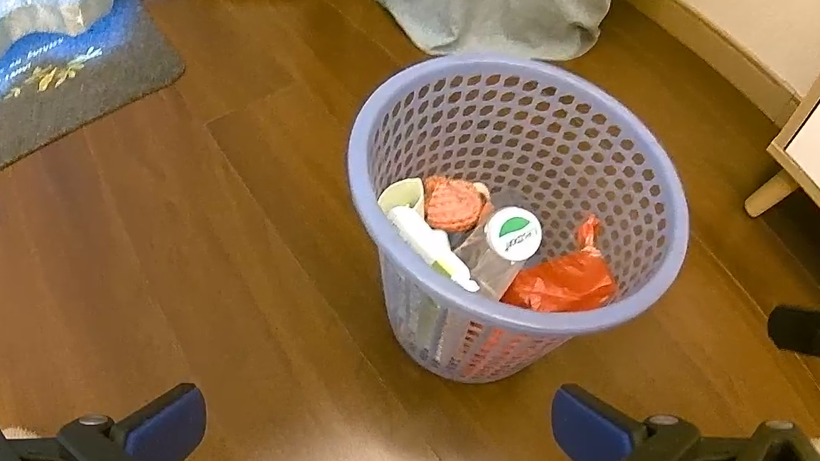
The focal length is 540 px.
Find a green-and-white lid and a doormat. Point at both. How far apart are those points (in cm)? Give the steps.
Green-and-white lid: pixel (514, 235), depth: about 33.6 cm
Doormat: pixel (52, 85), depth: about 69.2 cm
Gap in the image plane: about 66.7 cm
Depth gap = 69.2 - 33.6 = 35.6 cm
Total distance = sqrt(gap in the image plane^2 + depth gap^2) = sqrt(66.7^2 + 35.6^2) = 75.6 cm
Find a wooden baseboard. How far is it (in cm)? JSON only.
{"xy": [759, 85], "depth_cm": 74.9}
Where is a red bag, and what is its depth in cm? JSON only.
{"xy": [577, 280], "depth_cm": 37.6}
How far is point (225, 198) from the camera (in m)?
0.579
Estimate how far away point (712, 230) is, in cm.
60.7
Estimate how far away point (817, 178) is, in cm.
48.2
